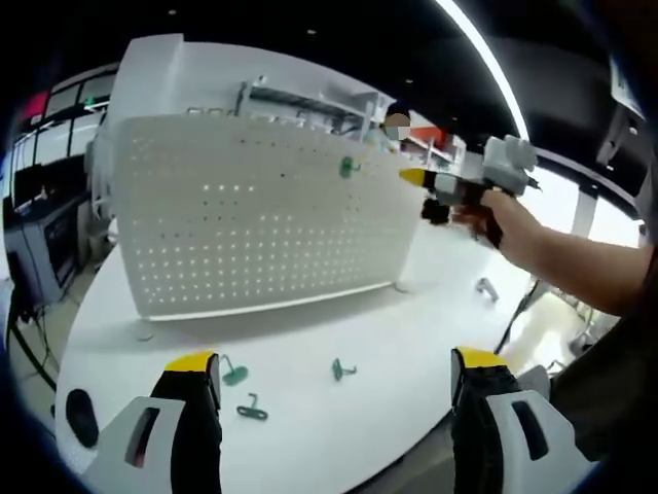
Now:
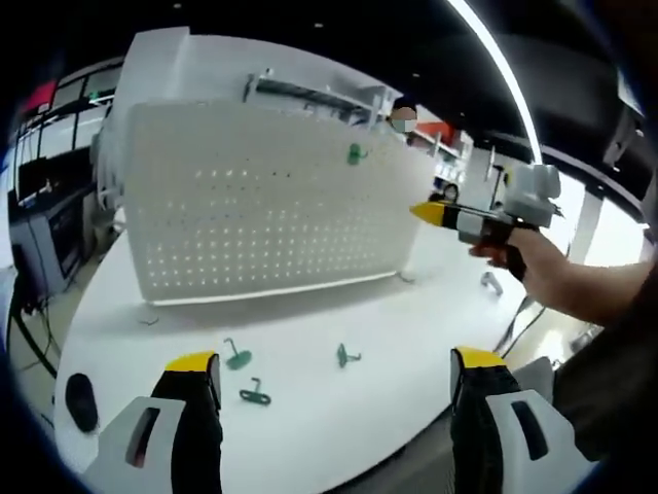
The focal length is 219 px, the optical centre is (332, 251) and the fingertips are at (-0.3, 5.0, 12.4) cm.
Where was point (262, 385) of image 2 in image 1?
[258, 401]
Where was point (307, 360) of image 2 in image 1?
[303, 375]
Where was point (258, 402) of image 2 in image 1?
[255, 418]
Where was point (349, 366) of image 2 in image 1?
[344, 380]
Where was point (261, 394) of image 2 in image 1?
[258, 410]
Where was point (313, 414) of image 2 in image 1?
[309, 428]
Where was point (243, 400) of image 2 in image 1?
[240, 416]
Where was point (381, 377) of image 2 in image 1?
[378, 388]
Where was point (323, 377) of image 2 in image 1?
[319, 391]
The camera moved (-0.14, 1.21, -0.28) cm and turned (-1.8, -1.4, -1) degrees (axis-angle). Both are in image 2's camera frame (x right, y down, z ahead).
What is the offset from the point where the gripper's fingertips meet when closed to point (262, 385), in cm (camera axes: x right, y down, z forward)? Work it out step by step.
In image 1: (258, 401)
Lens distortion: too large to triangulate
Depth by eye ≈ 26.3 cm
Right of the camera ≈ -10.2 cm
Down from the camera ≈ 19.3 cm
Offset = (right, down, depth) − fingertips = (-10.2, 19.3, 26.3) − (-0.3, 5.0, 12.4) = (-9.9, 14.3, 13.9) cm
Is that point where the fingertips would close? no
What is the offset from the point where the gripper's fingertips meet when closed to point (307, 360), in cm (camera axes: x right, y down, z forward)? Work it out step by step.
In image 1: (303, 375)
Lens distortion: too large to triangulate
Depth by eye ≈ 32.6 cm
Right of the camera ≈ -4.0 cm
Down from the camera ≈ 17.8 cm
Offset = (right, down, depth) − fingertips = (-4.0, 17.8, 32.6) − (-0.3, 5.0, 12.4) = (-3.7, 12.8, 20.2) cm
Is that point where the fingertips would close? no
